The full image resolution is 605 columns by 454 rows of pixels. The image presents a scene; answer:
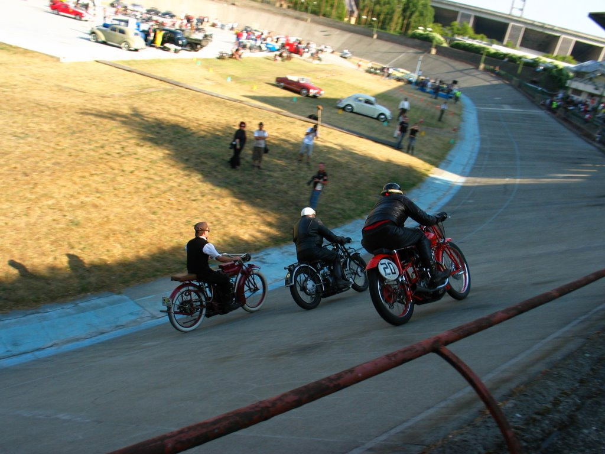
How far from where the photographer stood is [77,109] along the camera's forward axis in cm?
2175

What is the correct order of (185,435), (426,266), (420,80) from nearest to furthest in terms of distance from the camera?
(185,435), (426,266), (420,80)

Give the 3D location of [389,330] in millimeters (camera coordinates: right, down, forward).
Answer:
(1038, 1244, 6484)

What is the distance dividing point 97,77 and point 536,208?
23.0 metres

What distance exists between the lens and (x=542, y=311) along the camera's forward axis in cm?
650

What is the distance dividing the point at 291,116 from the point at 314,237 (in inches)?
831

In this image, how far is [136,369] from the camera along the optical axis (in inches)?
261

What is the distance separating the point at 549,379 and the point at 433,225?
3.70 meters

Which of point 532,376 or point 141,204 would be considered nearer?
point 532,376

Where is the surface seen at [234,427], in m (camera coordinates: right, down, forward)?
(-0.26, 0.78, 2.10)

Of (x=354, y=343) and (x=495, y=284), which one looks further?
(x=495, y=284)

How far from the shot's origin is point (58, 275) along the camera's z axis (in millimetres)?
10531

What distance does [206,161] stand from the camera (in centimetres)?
1873

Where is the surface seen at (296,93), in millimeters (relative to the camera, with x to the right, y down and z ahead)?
(-406, -9678, 39094)

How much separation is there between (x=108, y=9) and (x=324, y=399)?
82.5 m

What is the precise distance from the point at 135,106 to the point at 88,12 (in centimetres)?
5048

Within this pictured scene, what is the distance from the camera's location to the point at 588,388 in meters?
4.01

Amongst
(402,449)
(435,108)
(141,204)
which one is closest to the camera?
(402,449)

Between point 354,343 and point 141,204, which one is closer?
point 354,343

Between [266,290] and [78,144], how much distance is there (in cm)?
1066

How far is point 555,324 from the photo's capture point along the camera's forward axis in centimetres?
581

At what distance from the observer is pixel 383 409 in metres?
4.12

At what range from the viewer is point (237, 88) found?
35.2 metres
